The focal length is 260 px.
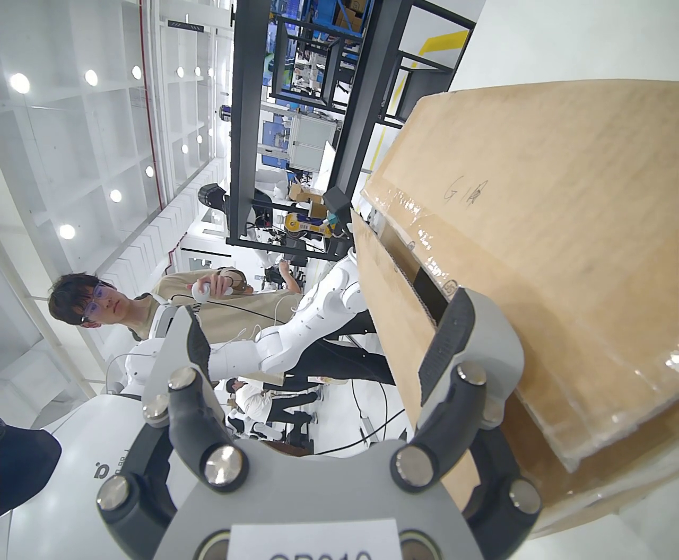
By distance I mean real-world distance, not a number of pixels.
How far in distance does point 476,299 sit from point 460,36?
2.200 meters

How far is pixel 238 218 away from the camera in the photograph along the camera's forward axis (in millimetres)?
797

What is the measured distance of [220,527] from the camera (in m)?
0.048

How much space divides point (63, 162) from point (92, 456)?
465.3 cm

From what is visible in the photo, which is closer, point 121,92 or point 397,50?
point 397,50

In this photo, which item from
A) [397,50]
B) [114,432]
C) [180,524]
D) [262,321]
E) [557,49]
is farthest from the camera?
[262,321]

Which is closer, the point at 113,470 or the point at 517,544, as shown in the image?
the point at 517,544

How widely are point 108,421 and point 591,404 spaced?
555 millimetres

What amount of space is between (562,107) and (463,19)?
3.609 feet

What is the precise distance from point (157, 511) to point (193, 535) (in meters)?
0.021

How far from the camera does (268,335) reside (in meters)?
0.625

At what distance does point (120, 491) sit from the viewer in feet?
0.185

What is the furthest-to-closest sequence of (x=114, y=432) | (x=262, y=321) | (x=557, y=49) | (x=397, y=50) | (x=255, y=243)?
(x=262, y=321), (x=255, y=243), (x=397, y=50), (x=114, y=432), (x=557, y=49)

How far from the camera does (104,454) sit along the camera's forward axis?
0.341 metres

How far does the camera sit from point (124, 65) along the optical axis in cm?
362.9

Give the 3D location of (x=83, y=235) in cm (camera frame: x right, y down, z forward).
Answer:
(-371.1, -69.1, 365.7)

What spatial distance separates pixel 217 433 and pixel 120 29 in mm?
5960

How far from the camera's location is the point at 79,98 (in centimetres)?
310.8

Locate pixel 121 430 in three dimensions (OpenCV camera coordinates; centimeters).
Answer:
(-31.9, 22.6, 37.4)

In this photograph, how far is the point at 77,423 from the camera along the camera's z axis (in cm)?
37.1

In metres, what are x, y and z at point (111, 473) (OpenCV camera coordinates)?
(-0.296, 0.257, 0.325)

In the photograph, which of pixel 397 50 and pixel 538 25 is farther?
pixel 397 50

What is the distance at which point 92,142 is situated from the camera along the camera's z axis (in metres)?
3.469
